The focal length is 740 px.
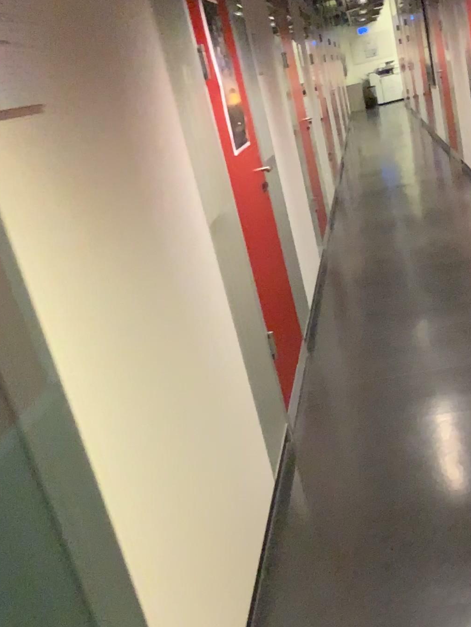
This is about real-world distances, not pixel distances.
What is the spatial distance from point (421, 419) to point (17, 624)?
87.3 inches

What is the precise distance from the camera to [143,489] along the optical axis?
1.50 m

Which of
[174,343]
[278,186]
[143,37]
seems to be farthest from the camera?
[278,186]

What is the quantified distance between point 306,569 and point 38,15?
1722 millimetres

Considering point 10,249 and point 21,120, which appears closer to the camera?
point 10,249

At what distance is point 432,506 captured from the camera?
2453 millimetres

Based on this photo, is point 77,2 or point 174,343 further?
point 174,343

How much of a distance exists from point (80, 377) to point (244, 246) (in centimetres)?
179

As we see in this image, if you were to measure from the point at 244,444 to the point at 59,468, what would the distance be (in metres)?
1.15

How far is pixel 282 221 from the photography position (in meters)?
4.00

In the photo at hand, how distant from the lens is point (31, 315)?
122cm

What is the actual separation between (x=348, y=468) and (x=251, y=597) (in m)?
0.78

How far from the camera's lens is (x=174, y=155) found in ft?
7.19

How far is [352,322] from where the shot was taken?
442 centimetres

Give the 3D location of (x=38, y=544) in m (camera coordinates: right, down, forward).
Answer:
(-0.33, 0.39, 1.24)

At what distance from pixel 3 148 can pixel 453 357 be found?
9.24 feet

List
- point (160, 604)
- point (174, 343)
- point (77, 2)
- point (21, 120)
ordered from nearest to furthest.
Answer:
point (21, 120) → point (160, 604) → point (77, 2) → point (174, 343)

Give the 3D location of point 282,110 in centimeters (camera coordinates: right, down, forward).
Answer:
(31, -131, 481)

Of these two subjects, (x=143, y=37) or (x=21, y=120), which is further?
(x=143, y=37)

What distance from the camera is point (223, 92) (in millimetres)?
3138

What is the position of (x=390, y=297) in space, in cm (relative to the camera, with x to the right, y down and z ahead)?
(98, -10, 466)

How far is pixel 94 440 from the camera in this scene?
1.33 m

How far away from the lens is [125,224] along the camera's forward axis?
1.66 metres
